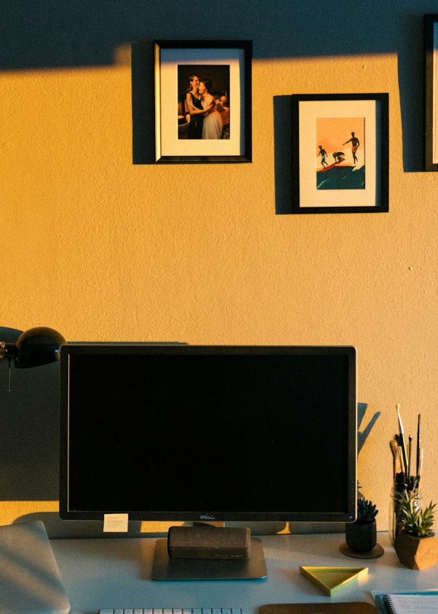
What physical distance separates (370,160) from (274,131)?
262 millimetres

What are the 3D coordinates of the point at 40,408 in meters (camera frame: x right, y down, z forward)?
(-0.47, 0.27, 1.88)

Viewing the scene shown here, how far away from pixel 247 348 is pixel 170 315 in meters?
0.34

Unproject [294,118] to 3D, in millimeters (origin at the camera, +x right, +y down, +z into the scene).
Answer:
(195, -488, 1832)

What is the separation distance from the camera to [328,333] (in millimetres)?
1900

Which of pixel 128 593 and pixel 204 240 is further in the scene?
pixel 204 240

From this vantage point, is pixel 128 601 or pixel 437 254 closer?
pixel 128 601

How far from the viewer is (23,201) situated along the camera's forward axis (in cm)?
184

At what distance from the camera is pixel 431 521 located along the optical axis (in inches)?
66.3

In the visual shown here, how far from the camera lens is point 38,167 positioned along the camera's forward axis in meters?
1.83

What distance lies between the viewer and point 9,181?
1.83 metres

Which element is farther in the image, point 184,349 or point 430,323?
point 430,323

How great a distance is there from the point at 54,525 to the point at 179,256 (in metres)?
0.78

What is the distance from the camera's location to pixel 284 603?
150 centimetres

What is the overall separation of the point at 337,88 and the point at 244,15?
0.31 metres

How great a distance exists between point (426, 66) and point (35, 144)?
1028 mm

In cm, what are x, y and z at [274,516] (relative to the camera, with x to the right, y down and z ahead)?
(13, 48, 164)

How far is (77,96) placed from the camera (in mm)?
1821

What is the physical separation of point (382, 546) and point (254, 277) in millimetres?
746

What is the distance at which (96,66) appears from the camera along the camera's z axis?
71.6 inches

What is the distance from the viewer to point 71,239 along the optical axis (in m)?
1.85
